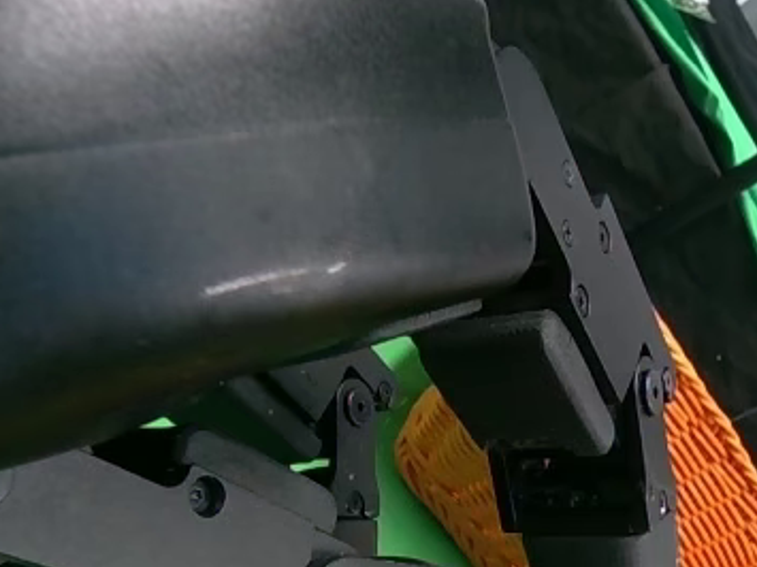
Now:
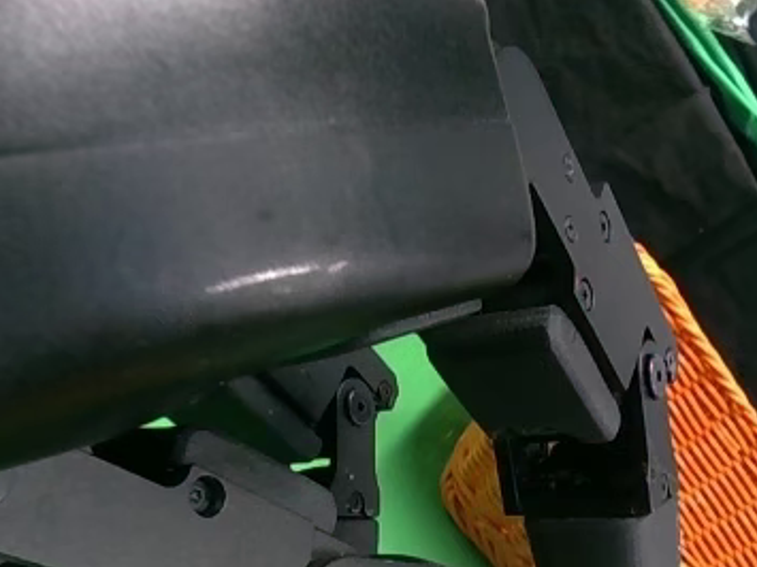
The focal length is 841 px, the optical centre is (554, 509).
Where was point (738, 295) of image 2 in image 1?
[695, 272]
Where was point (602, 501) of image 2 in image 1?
moved
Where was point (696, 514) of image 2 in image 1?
hidden
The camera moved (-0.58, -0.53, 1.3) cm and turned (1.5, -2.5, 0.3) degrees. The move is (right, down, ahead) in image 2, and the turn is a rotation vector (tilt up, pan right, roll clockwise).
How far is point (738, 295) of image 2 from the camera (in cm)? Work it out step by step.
Match in image 1: (695, 272)
Lens distortion: small
Without the rotation = (695, 272) rotated by (-1.5, 2.5, -0.3) degrees = (731, 293)
Shift in x = 731 - 738 = -7 px, too small to triangulate
Estimated depth: about 86.4 cm
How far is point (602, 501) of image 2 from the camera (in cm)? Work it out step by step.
Match in image 1: it moved, so can't triangulate
Estimated depth: about 13.5 cm
